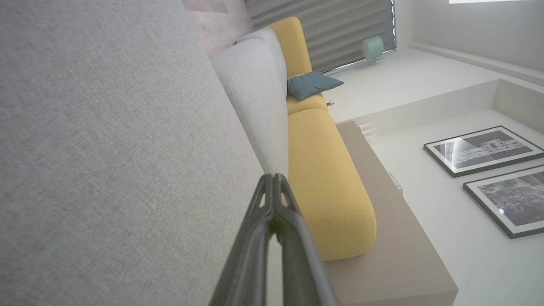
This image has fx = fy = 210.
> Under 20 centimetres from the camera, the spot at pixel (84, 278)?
yes
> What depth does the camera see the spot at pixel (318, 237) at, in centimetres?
84.5 centimetres
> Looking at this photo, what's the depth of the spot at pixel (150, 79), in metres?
0.207 metres
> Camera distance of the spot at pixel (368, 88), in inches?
95.5 inches
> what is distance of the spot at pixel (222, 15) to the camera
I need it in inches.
70.4 inches
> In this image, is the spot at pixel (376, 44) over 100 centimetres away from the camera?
yes
